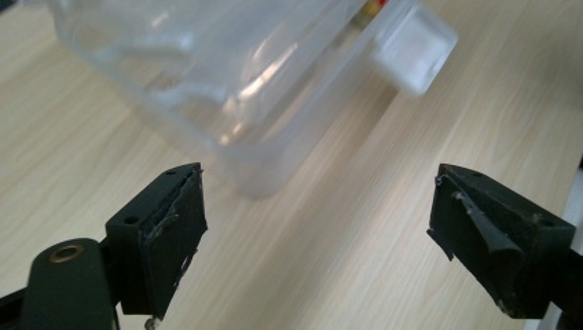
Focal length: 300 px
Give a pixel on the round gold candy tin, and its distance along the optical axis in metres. no round gold candy tin visible
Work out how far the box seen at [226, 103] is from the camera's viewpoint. approximately 0.298 m
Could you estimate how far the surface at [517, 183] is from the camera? approximately 0.269 m
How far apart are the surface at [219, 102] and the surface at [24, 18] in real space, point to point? approximately 0.258 m
